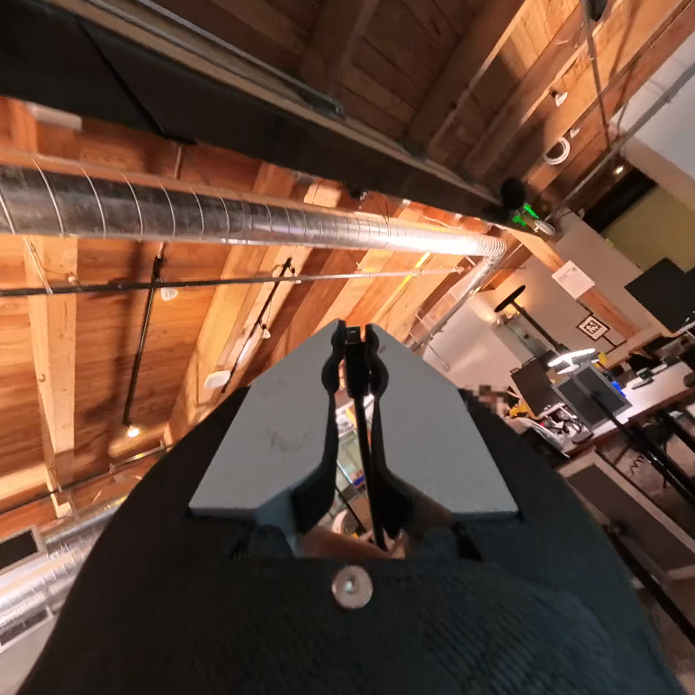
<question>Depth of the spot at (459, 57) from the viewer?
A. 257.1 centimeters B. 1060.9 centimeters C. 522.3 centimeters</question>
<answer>A</answer>
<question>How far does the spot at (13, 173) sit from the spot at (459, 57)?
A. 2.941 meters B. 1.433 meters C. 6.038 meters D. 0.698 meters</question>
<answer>A</answer>
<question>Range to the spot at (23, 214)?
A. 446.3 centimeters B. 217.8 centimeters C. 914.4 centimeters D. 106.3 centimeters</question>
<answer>D</answer>
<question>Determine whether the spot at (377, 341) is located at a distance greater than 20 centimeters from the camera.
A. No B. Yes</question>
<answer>A</answer>
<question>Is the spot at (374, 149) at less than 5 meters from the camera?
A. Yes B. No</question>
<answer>A</answer>
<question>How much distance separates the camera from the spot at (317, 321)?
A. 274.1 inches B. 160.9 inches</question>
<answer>B</answer>
